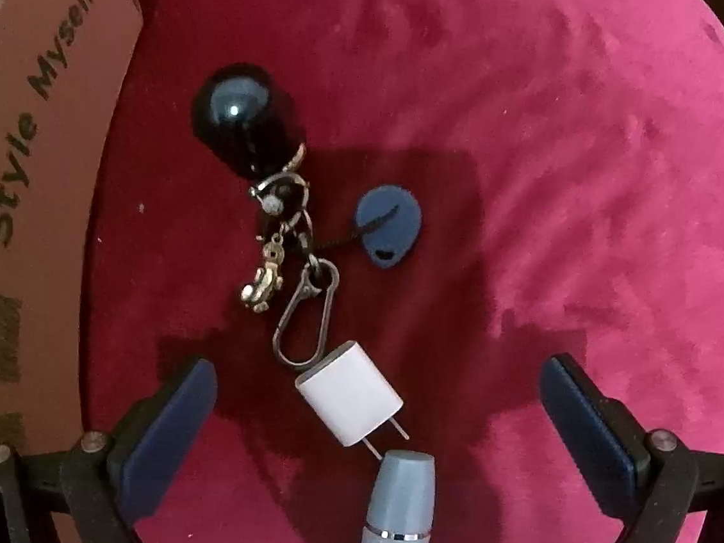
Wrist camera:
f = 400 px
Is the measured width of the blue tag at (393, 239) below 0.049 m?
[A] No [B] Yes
[B] Yes
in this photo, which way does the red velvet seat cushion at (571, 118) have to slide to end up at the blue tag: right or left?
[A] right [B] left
[B] left
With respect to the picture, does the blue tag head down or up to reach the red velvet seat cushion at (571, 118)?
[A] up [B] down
[A] up
